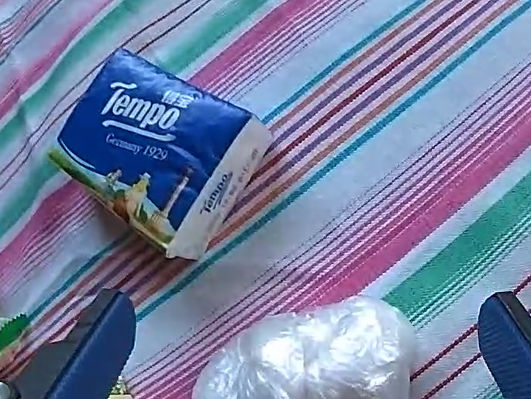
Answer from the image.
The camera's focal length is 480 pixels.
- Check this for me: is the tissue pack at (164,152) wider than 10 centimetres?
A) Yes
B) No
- B)
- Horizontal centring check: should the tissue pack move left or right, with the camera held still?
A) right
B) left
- A)
